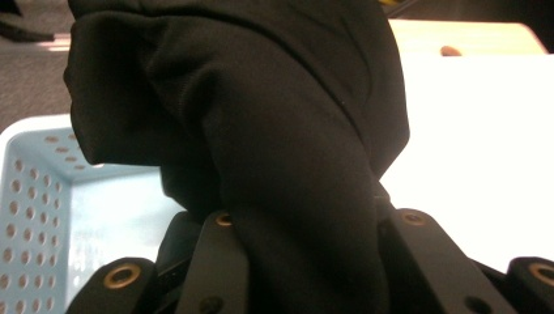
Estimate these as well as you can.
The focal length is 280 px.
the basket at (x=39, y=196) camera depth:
22.0 centimetres
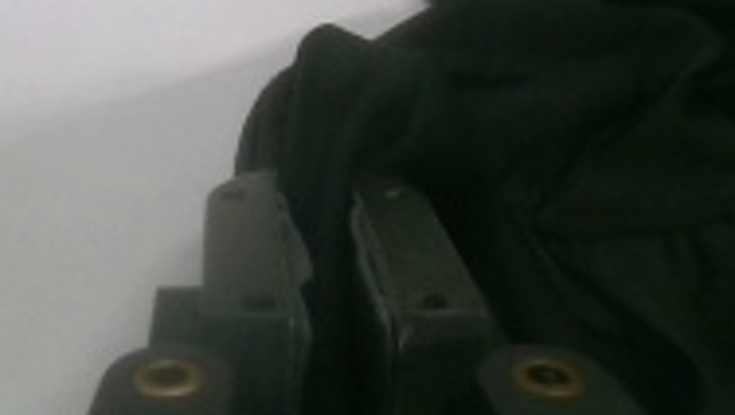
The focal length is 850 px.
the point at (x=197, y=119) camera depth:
22.8 centimetres
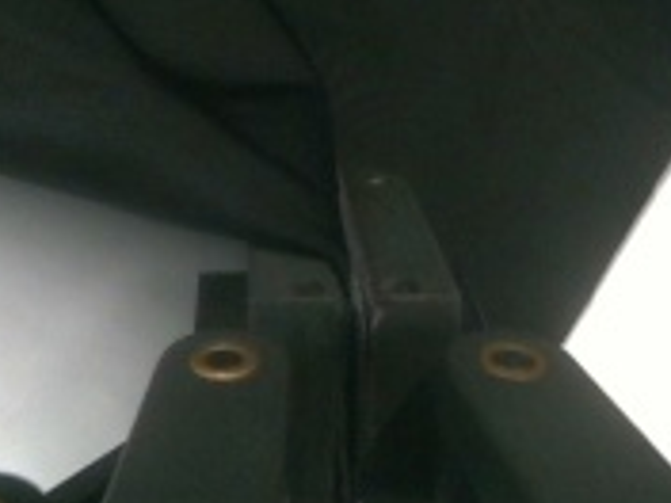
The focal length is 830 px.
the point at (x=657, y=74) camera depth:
19.6 centimetres
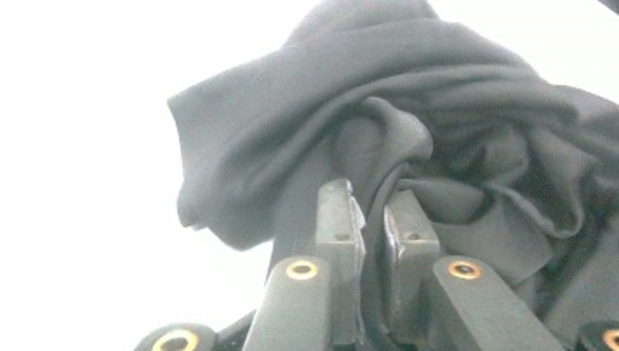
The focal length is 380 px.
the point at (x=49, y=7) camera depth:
20.9 centimetres
